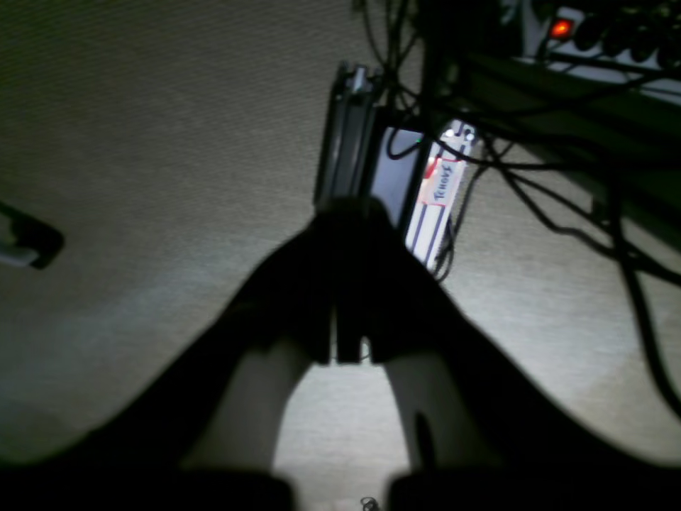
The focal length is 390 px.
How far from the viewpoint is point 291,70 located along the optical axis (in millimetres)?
550

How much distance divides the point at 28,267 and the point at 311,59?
63.2 centimetres

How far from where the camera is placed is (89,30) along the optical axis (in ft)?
1.71

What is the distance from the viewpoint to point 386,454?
3.392ft

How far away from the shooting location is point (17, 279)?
0.73 m

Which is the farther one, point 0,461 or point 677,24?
point 0,461

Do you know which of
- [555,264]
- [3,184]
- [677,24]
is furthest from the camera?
[555,264]

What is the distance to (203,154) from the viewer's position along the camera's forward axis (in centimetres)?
61.1

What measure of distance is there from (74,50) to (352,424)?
3.007ft

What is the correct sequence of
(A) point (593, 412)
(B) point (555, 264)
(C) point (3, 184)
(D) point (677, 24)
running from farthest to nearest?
(A) point (593, 412)
(B) point (555, 264)
(C) point (3, 184)
(D) point (677, 24)

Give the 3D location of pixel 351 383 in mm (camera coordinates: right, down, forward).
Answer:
(26, 296, 886)

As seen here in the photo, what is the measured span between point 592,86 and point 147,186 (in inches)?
24.33

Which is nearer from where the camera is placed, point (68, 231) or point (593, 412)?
point (68, 231)

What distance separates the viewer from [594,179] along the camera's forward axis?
0.788 ft

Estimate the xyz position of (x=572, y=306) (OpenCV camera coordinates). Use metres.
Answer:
(0.510, 0.113, 0.826)

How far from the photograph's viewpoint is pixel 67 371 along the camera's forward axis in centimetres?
86.3

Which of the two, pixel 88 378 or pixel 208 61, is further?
pixel 88 378

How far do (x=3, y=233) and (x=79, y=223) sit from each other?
5.44 inches

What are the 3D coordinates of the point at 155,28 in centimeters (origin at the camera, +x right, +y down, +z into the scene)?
(-24.6, -30.2, 52.0)

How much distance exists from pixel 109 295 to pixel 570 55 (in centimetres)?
86.2

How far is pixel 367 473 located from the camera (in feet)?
3.56

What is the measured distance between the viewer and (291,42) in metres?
0.53

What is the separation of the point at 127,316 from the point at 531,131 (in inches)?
30.84
